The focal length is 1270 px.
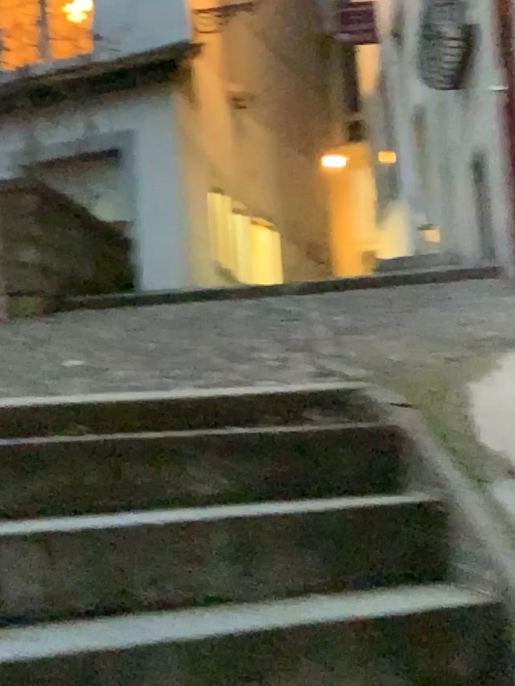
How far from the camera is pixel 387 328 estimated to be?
4.63 metres

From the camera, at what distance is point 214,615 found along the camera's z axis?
223 cm

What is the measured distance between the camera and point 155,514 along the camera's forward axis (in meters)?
2.65

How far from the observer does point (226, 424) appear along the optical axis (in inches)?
122

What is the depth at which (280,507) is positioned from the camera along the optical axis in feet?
8.76

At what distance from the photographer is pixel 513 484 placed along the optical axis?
2.80 m

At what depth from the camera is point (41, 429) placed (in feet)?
9.47
